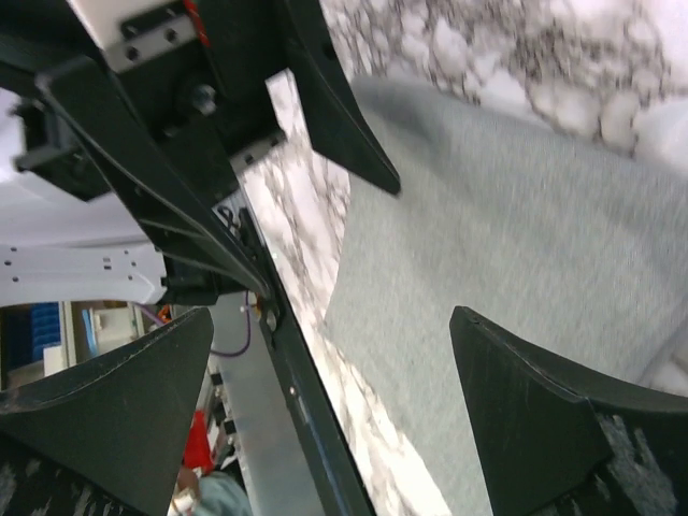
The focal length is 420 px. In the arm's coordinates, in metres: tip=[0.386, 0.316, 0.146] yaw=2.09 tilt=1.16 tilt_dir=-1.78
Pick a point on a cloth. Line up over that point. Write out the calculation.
Cloth: pixel (519, 223)
Where the gripper would land: (557, 268)
Offset right in the image ≈ -0.024 m
Offset up in the image ≈ 0.021 m
Image right, in the arm's axes = (cos(yaw), sin(yaw)) = (cos(2.09), sin(2.09)) = (-0.496, 0.868)
Image up, in the arm's axes = (-sin(yaw), cos(yaw)) = (-0.868, -0.496)
Move = offset right × image right + offset up × image up = -0.024 × (-0.496, 0.868) + 0.021 × (-0.868, -0.496) = (-0.006, -0.031) m
New position = tip + move = (0.386, 0.316) + (-0.006, -0.031) = (0.380, 0.285) m
Length of the move = √((-0.006)² + (-0.031)²) = 0.032 m
Already lined up (within 0.02 m)? 0.032 ≥ 0.02, so no
